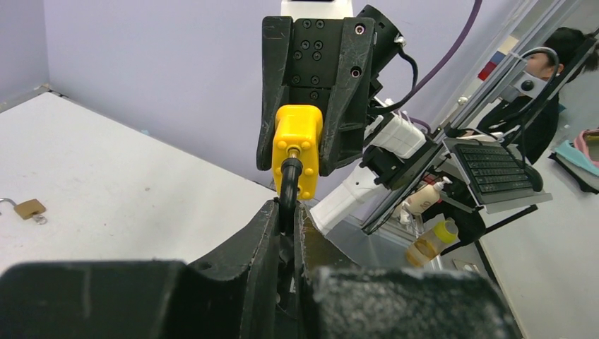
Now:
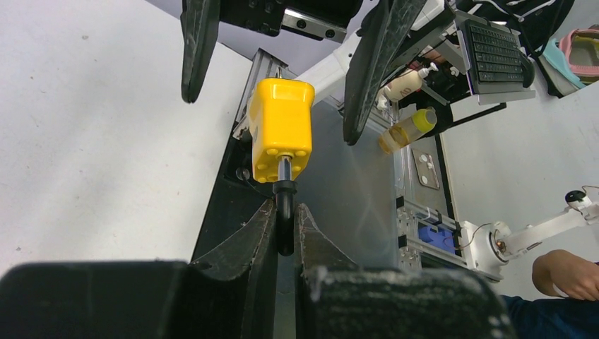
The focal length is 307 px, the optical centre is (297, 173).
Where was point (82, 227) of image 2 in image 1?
out of view
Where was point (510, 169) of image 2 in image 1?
[571, 274]
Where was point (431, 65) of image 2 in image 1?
[443, 179]
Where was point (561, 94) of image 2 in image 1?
[596, 191]
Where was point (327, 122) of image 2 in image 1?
[352, 241]
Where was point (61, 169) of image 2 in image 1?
hidden
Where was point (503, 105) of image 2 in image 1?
[534, 207]
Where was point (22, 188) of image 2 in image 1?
hidden
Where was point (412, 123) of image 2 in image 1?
[434, 235]
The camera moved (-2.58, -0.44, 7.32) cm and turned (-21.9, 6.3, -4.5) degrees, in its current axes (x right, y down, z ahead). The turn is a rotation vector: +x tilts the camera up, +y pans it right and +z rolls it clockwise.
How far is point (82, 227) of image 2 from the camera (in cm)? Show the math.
Match in image 1: out of view, so can't triangulate
Depth by eye ≈ 45.0 cm
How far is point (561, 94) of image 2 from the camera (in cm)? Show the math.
Match in image 1: (596, 191)
Lens distortion: small
Without the rotation = (596, 191) rotated by (21.9, -6.3, 4.5) degrees = (548, 96)
Shift in x = 548 − 561 = -13 px
Pixels from centre = 548 − 297 = 251 px
Depth = (focal length × move right − pixels from centre × move ahead) / shift = (307 × (-2.58) − 251 × 7.32) / (-13) = (-792.06 − 1837.32) / (-13) = -2629.38 / (-13) = 202.3 cm
